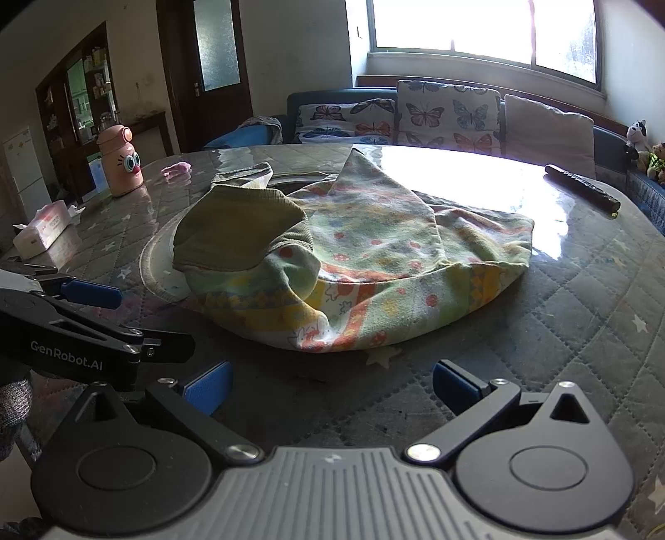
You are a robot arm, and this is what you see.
1. I want to know how far the spot at (171, 48) is from the camera. (Unit: meters) A rough figure will do. Number only.
1.8
2. Which is closest to the camera between the spot at (234, 78) and the spot at (483, 422)?
spot at (483, 422)
3. How much further from the lens than the spot at (119, 167) is the spot at (155, 109), in meters? A rough figure will do. Number only.
1.7
4. Give me the range from the camera to the spot at (349, 115). (Unit: meters) A rough figure will do. Number only.
1.6
5. If I'm looking through this camera, how far away is the spot at (383, 133), in meters? A rough figure will do. Number only.
1.6
6. Taking depth into account, what's the distance between the spot at (155, 109) and the spot at (383, 133), in meters? A rough figure will do. Number only.
2.1
7. Length of the straight line joining the spot at (171, 48) and the spot at (483, 422), in meters? A rough figure will do. Number only.
3.1
8. How distant is the spot at (234, 78) from the spot at (119, 167), in meters? A rough figure will do. Number only.
2.3
